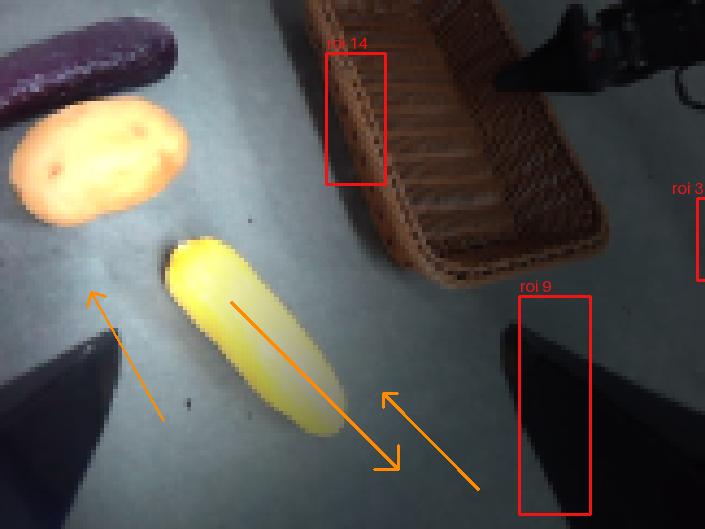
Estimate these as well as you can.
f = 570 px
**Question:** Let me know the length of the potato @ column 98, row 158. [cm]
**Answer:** 9.2 centimetres.

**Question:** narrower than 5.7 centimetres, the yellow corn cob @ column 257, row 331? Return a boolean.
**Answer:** True

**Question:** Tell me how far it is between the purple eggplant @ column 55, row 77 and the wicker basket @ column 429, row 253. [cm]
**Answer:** 24.0 centimetres.

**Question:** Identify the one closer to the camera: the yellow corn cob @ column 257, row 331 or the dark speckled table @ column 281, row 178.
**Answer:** The yellow corn cob.

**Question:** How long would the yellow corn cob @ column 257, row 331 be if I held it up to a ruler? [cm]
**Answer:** 13.8 centimetres.

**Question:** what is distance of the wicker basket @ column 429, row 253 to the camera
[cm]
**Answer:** 34.5 centimetres.

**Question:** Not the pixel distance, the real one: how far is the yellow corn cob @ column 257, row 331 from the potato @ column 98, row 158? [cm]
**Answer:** 12.1 centimetres.

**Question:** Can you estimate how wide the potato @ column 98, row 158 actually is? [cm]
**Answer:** 6.0 centimetres.

